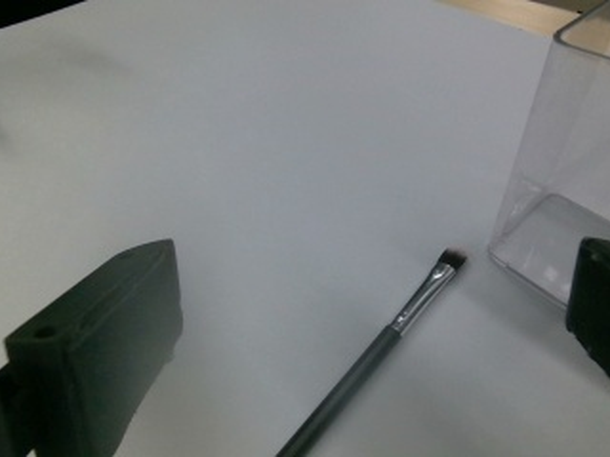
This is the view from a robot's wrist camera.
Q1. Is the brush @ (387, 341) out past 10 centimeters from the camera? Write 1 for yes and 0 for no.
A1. 1

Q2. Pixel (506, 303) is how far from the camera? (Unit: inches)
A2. 6.6 inches

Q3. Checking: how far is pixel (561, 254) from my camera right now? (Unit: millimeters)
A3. 149 millimeters

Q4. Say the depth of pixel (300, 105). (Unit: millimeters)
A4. 281 millimeters

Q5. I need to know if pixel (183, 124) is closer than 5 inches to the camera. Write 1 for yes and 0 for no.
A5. 0

